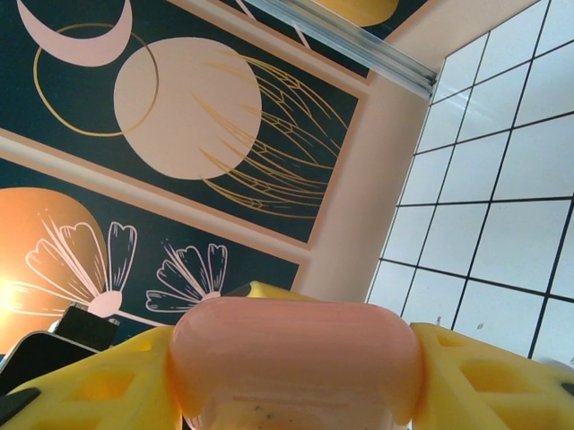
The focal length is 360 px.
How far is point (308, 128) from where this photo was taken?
679 mm

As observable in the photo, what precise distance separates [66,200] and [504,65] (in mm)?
698

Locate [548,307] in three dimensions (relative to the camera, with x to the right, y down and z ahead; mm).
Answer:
(247, 84, 331)

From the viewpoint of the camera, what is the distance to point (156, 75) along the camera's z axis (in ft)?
1.981

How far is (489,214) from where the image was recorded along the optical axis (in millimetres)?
437

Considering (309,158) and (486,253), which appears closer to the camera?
(486,253)

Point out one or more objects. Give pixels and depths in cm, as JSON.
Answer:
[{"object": "charging case", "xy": [297, 355], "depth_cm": 7.2}]

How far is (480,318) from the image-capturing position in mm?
395

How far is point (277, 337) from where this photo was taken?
0.073m

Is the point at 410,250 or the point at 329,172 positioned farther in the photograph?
the point at 329,172

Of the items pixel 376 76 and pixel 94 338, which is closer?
pixel 94 338

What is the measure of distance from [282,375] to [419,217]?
539 mm

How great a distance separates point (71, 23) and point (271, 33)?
0.333 metres

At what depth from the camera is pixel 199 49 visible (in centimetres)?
62.3

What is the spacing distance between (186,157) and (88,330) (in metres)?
0.500

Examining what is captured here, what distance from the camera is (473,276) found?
423 millimetres

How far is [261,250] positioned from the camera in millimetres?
656

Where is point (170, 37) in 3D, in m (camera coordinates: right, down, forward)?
(-0.201, -0.315, 0.610)
